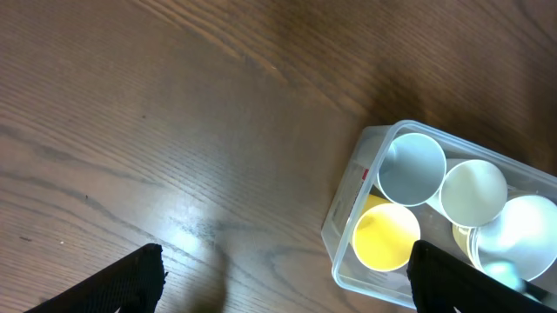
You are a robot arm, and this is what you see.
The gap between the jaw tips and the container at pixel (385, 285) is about 11.7 in.
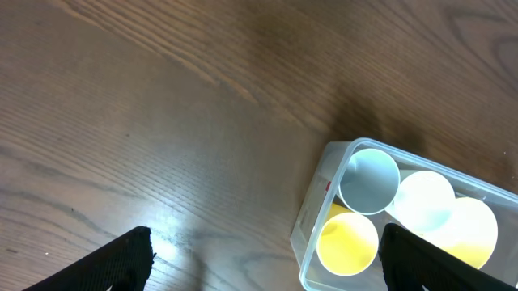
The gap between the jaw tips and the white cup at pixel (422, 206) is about 11.9 in.
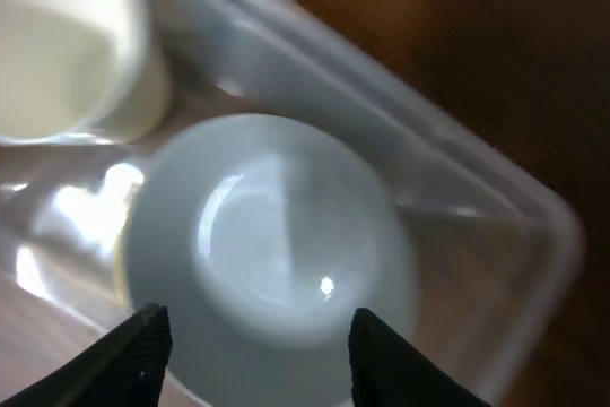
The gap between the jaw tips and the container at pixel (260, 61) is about 6.2 in.
